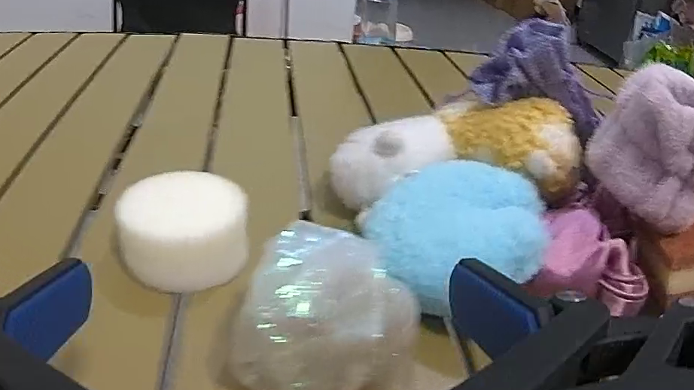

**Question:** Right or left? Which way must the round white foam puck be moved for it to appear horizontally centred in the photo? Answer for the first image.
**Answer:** Right.

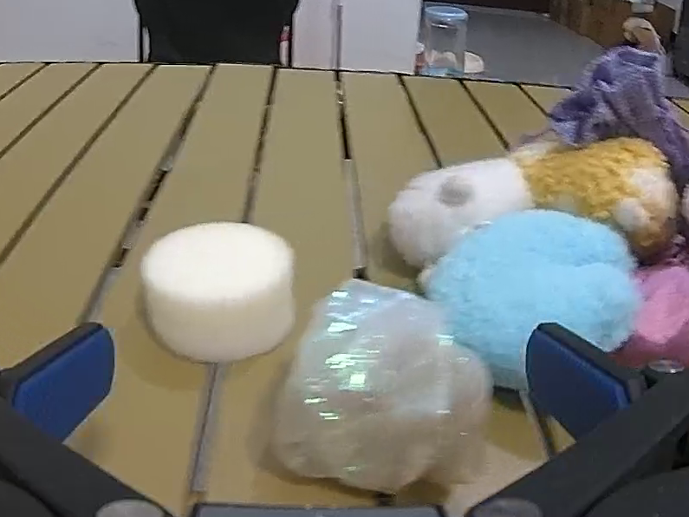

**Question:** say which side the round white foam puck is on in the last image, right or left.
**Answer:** Left.

